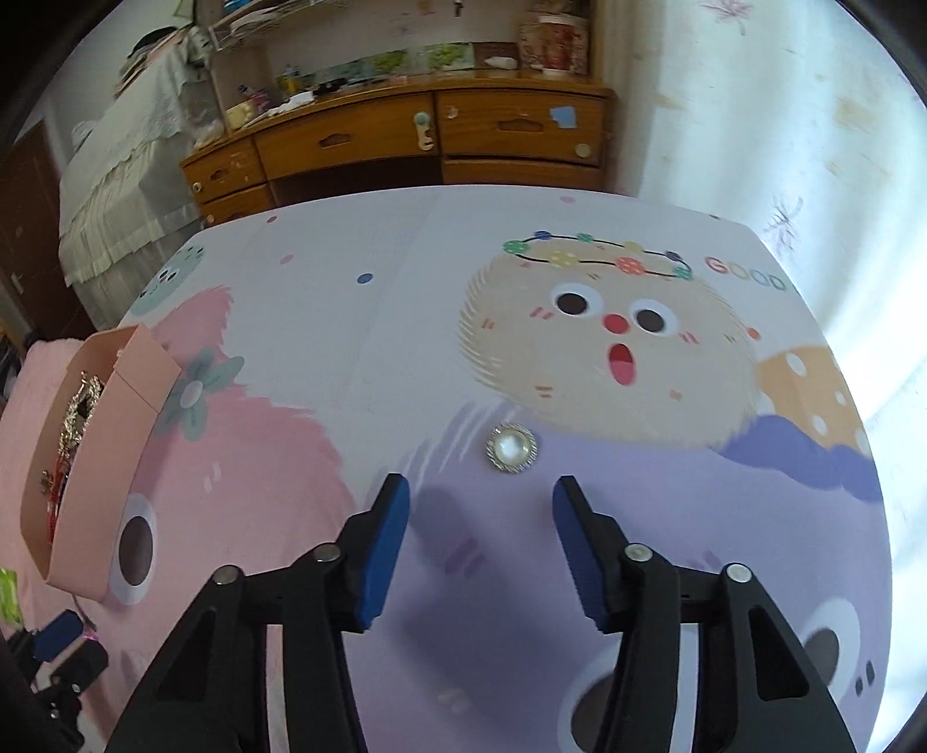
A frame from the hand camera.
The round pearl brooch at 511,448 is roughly 0.02 meters across.
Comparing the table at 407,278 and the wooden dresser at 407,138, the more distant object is the wooden dresser.
